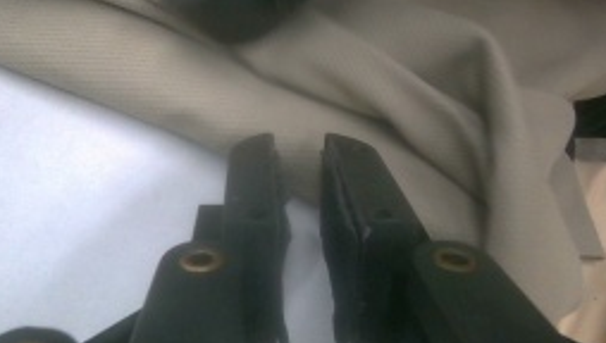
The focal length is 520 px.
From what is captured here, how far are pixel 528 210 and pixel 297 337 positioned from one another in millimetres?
51

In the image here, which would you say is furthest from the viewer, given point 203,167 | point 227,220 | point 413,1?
point 413,1

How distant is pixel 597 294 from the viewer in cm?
22.9

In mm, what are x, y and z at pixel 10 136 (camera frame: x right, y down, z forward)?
(-57, -7, 95)

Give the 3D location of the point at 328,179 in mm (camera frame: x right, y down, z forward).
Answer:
(4, 1, 91)

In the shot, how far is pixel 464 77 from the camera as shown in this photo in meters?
0.13

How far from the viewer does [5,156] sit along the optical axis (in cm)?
9.7

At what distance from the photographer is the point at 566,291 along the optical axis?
0.344 feet

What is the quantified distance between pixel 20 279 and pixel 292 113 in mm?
62

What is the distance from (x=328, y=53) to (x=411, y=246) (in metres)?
0.05

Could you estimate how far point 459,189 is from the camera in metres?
0.11

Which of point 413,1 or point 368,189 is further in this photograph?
point 413,1

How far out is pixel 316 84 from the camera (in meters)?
0.11

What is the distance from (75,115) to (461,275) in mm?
70

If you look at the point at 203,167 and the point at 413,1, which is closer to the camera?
the point at 203,167

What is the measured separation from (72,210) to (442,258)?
63mm

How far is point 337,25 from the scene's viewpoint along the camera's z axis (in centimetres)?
12.0

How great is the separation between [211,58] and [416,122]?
0.150ft

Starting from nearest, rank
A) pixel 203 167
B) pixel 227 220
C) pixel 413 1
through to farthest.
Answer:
1. pixel 227 220
2. pixel 203 167
3. pixel 413 1

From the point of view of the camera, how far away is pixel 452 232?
108 millimetres

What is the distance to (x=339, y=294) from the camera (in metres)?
0.09

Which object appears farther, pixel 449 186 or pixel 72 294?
pixel 449 186

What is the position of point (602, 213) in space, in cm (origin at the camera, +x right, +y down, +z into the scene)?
(14.1, 1.9, 26.2)
